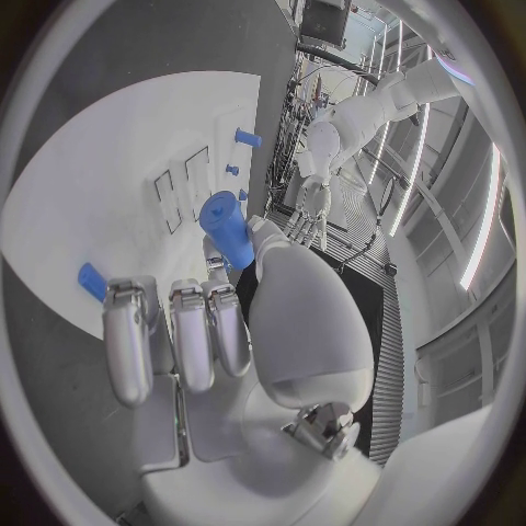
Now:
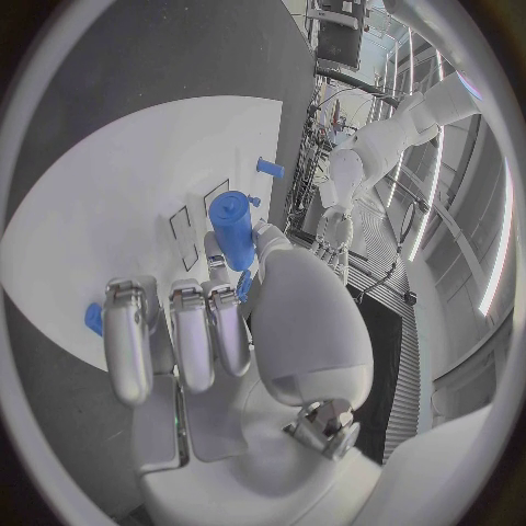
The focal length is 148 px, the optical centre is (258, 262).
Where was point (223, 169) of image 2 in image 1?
[202, 137]
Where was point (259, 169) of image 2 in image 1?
[237, 139]
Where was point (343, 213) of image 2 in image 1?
[321, 183]
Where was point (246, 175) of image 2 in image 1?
[224, 145]
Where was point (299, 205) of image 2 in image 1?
[280, 179]
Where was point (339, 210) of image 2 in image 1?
[317, 180]
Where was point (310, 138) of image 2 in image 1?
[291, 113]
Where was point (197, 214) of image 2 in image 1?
[179, 179]
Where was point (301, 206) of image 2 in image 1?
[282, 180]
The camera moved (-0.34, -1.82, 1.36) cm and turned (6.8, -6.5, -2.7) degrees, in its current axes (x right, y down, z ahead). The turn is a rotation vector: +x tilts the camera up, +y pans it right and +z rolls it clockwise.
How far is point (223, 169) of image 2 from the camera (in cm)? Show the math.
Match in image 1: (202, 137)
Lens distortion: too large to triangulate
Depth ≈ 15.3 cm
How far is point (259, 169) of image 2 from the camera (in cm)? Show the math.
Match in image 1: (237, 139)
Lens distortion: too large to triangulate
Depth ≈ 21.7 cm
